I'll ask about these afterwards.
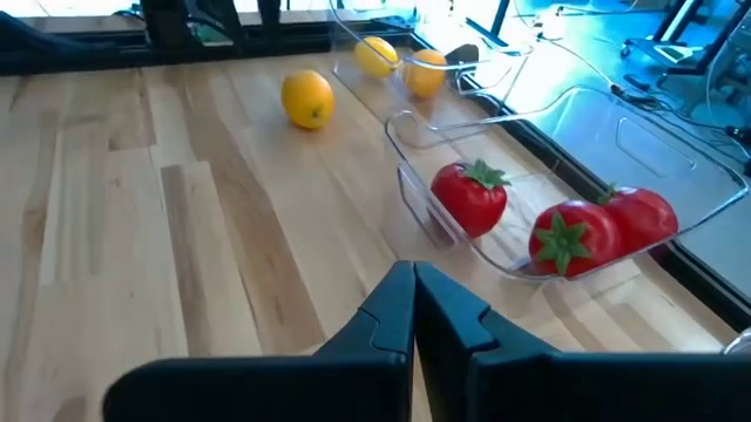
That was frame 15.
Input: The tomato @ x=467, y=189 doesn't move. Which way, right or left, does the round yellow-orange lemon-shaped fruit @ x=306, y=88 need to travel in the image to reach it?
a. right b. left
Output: a
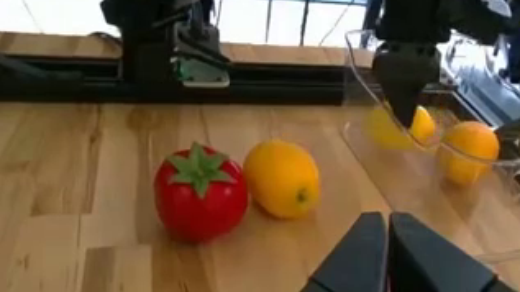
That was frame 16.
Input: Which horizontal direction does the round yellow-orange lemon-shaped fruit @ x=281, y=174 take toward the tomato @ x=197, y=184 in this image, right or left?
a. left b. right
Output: a
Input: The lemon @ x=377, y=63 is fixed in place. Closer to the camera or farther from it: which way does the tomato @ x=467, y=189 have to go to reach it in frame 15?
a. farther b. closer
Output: a
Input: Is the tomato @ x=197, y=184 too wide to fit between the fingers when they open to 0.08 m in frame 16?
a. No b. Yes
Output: a
